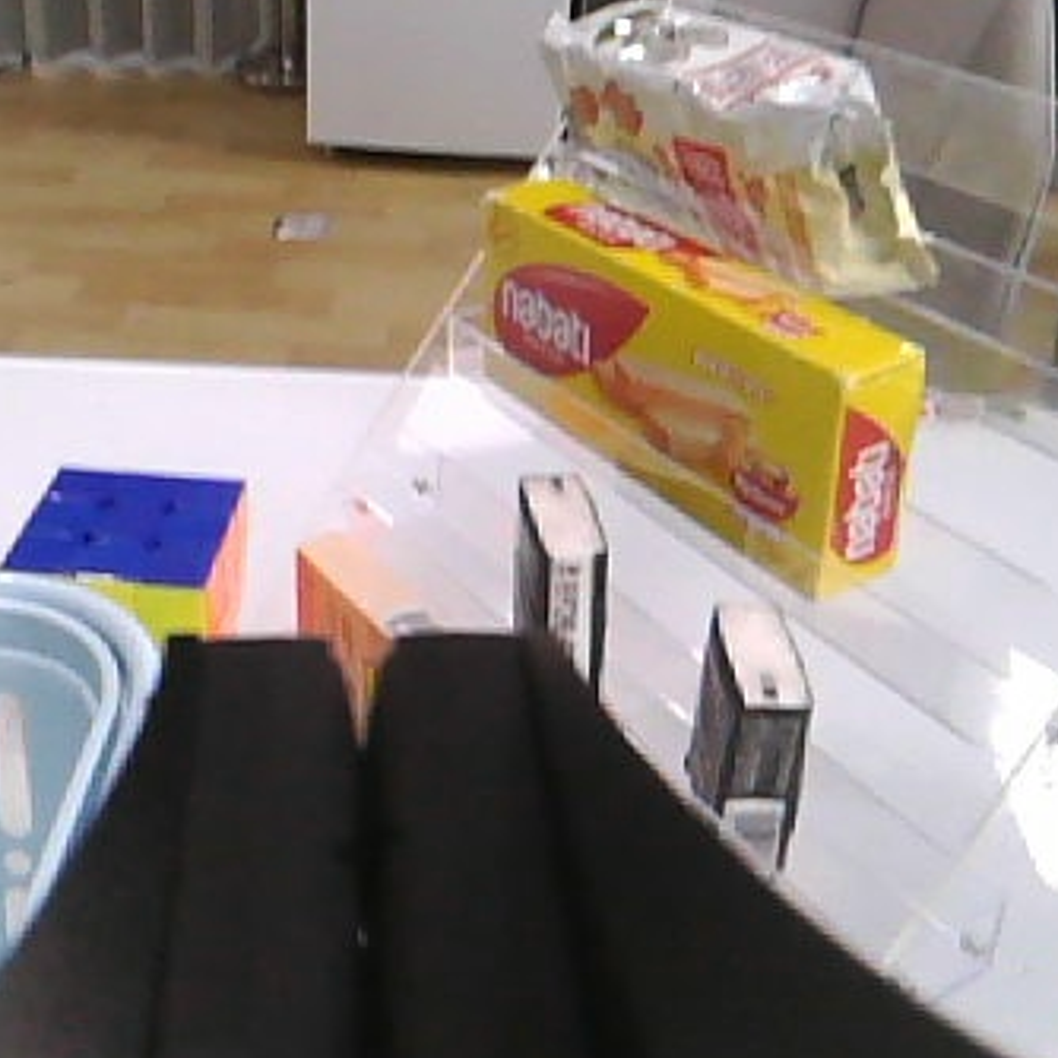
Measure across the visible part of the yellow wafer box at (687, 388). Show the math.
Physical size ≈ 8.9 cm
Opposite edges: (644, 475), (750, 263)
Size in pixels = sqrt((750 - 644)^2 + (475 - 263)^2) = 237 px
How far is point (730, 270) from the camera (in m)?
0.560
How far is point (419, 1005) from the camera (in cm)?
7.8
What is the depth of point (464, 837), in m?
0.091
